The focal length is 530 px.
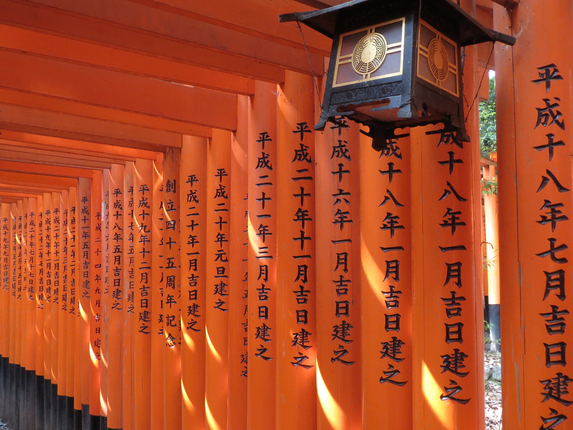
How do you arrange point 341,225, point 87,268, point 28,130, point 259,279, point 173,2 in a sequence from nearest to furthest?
point 173,2 → point 341,225 → point 259,279 → point 28,130 → point 87,268

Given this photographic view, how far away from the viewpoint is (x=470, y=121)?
301 centimetres

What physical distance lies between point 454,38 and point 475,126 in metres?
0.81

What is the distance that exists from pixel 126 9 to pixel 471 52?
79.4 inches

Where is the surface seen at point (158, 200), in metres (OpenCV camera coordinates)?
(-1.42, -0.16, 5.89)

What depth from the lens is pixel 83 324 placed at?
24.6 feet

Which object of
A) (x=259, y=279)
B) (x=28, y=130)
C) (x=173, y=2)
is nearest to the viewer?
(x=173, y=2)

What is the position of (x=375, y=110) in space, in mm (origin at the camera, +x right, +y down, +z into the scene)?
(368, -434, 2198)

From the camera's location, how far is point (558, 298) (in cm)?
255

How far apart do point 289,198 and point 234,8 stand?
4.36 ft

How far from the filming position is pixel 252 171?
164 inches

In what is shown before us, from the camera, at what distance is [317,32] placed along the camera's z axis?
3.34 m

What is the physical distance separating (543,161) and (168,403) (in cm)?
422

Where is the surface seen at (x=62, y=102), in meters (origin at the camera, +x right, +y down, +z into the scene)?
(-1.86, -0.94, 4.44)

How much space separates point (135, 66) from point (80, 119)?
1469 millimetres

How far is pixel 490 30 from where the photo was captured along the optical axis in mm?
2373

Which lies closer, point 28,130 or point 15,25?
point 15,25

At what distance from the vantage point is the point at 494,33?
7.91 ft

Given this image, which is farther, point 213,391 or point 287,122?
point 213,391

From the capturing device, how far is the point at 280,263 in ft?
12.3

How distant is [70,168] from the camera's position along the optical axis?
741cm

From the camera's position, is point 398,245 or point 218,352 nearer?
point 398,245

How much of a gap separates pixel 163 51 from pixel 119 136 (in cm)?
196
